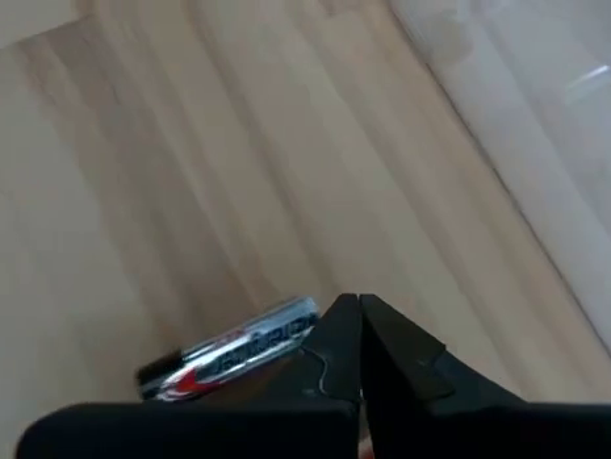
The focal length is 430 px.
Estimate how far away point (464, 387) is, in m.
0.061
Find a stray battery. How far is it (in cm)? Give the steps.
Position in the image: (234, 349)
Endpoints: (222, 335), (240, 375)
Span in pixels = √((240 − 222)² + (375 − 335)²) = 44 px
Physical span ≈ 1.1 cm
Depth = focal length × physical span ÷ span in pixels = 430 × 1.1 ÷ 44 = 10.8 cm
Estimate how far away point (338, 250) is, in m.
0.129
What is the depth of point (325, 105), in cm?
13.4
